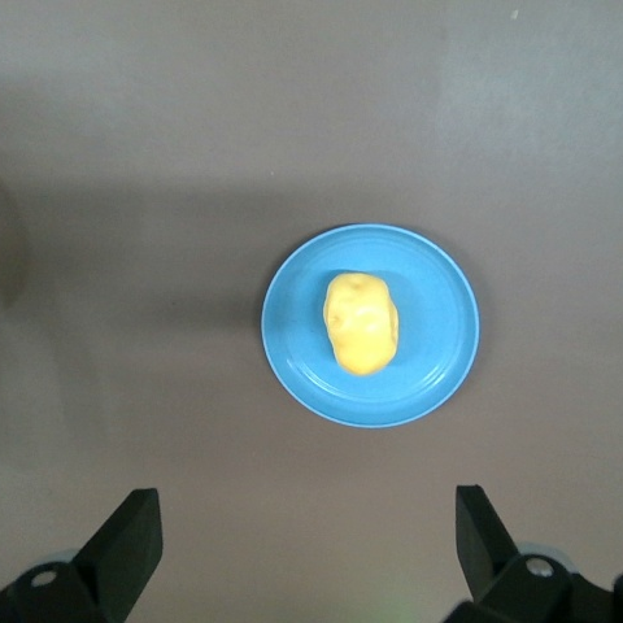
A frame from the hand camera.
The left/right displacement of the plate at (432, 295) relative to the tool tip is 9.6 cm right.
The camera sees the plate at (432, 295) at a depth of 45.4 cm.
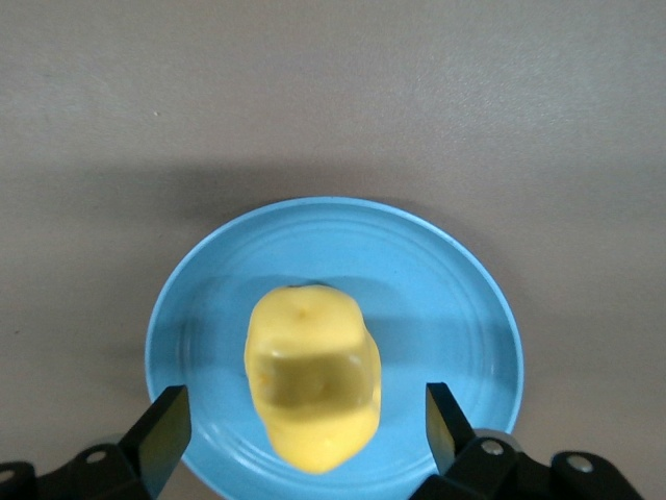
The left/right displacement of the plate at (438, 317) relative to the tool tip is 6.5 cm right.
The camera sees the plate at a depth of 20.8 cm.
